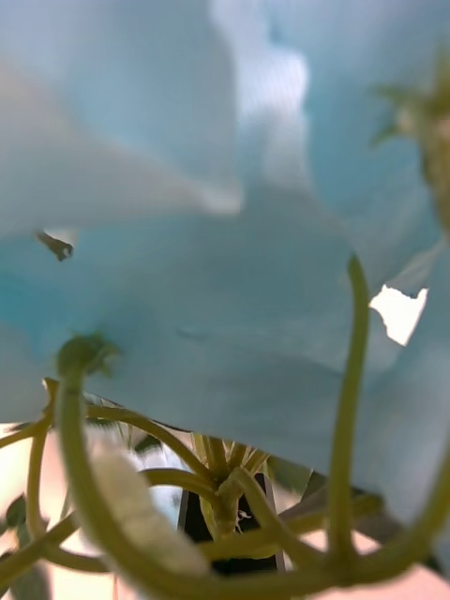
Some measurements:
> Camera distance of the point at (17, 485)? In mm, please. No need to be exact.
513
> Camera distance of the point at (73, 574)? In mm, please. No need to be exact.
417
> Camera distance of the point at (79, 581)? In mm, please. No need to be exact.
410
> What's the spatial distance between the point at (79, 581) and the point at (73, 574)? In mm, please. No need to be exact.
12
